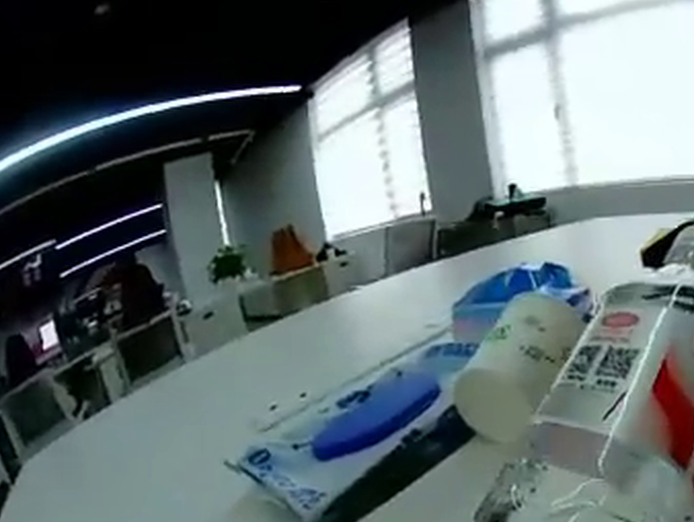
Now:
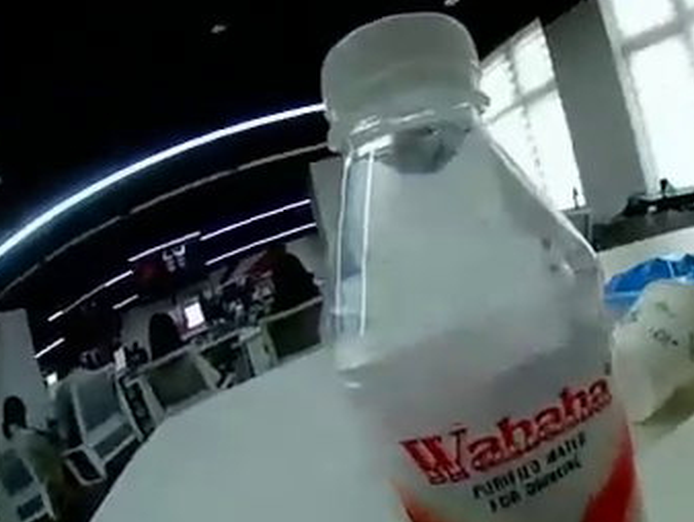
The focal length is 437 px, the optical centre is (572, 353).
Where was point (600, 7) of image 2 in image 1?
[470, 10]
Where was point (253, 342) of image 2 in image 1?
[106, 363]
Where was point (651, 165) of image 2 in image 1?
[501, 170]
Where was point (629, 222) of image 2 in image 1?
[475, 228]
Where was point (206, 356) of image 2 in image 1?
[61, 381]
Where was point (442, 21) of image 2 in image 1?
moved
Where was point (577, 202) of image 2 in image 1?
[424, 207]
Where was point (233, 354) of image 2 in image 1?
[86, 378]
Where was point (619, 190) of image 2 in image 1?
[466, 194]
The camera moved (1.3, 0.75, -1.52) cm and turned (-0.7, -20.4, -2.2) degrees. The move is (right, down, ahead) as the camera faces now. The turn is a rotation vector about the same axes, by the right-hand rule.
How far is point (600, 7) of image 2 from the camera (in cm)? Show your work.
Same point in image 1: (470, 10)
Lens distortion: too large to triangulate
Depth ≈ 241.9 cm
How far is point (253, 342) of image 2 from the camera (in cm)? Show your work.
Same point in image 1: (106, 363)
Lens distortion: too large to triangulate
Depth ≈ 201.7 cm
